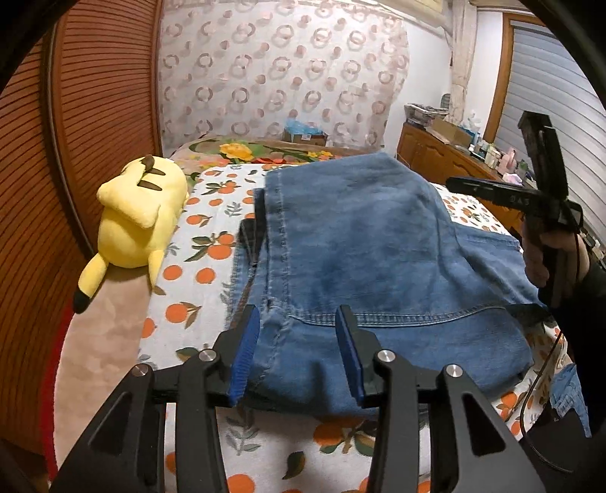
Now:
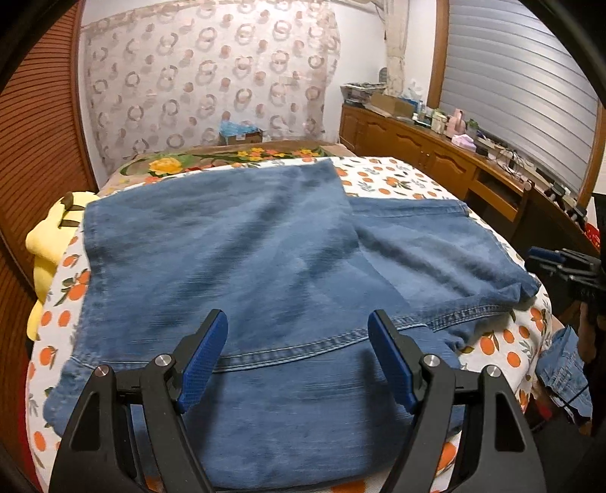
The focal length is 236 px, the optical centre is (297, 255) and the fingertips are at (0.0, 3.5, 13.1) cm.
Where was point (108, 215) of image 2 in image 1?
[292, 179]
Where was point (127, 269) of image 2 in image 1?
[314, 225]
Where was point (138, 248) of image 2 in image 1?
[325, 208]
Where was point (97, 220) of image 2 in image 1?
[281, 182]
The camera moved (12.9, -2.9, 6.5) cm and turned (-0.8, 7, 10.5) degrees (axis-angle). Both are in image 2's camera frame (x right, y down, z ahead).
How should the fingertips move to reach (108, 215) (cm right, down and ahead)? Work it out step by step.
Match in image 1: (292, 179)
Lens distortion: too large to triangulate
Depth by eye ≈ 15.6 cm
Right of the camera ≈ -16.7 cm
Down from the camera ≈ -3.5 cm
From the fingertips = (right, down, depth) - fingertips = (-16.7, -3.5, 15.6) - (0.0, 3.5, 13.1) = (-16.7, -7.0, 2.5) cm
If I closed now, would that point be between the fingertips? no
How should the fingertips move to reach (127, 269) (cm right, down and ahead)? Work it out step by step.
Match in image 1: (314, 225)
Lens distortion: too large to triangulate
Depth by eye ≈ 15.7 cm
Right of the camera ≈ -14.0 cm
Down from the camera ≈ 1.2 cm
From the fingertips = (right, down, depth) - fingertips = (-14.0, 1.2, 15.7) - (0.0, 3.5, 13.1) = (-14.0, -2.3, 2.6) cm
If I closed now, would that point be between the fingertips? no
